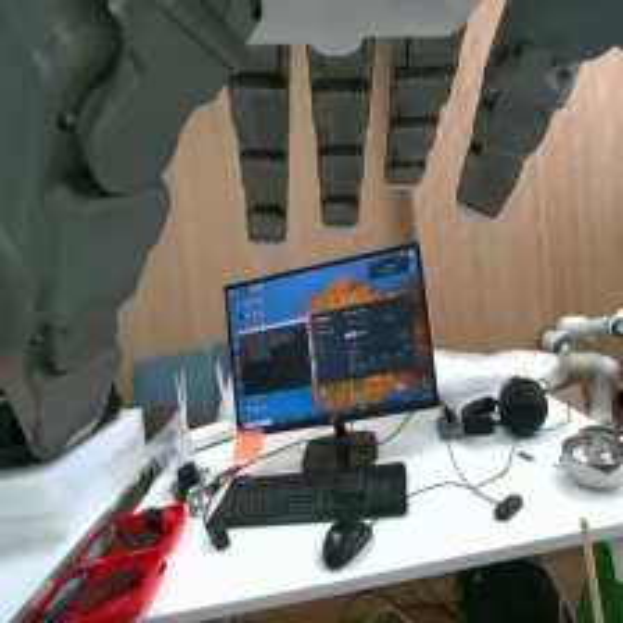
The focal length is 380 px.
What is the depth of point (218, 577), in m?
0.71
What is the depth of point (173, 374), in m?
2.57
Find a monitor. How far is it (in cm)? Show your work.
Location: (346, 340)
Endpoints: (232, 357), (428, 334)
Size in the image = sqrt((428 - 232)^2 + (357 - 334)^2) = 197 px
Actual size: about 53.6 cm
Distance from the camera = focal length * actual size / size in the image = 380 * 53.6 / 197 = 103.4 cm
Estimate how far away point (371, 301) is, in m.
1.01
